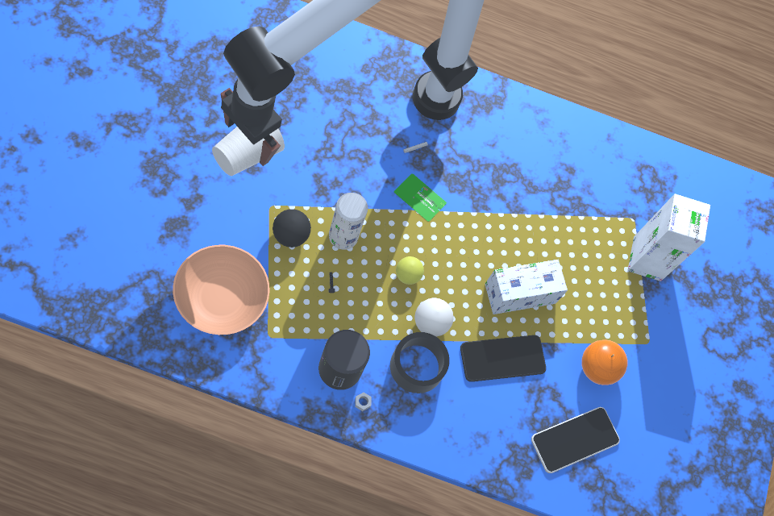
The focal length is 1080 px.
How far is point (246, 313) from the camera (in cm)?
183.3
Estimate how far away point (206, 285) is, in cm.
184.8
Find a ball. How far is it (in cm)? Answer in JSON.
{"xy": [409, 270], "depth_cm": 186.9}
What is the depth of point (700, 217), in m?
1.827
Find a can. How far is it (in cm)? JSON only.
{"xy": [343, 359], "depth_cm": 172.6}
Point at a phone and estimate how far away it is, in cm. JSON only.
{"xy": [502, 358], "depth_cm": 187.7}
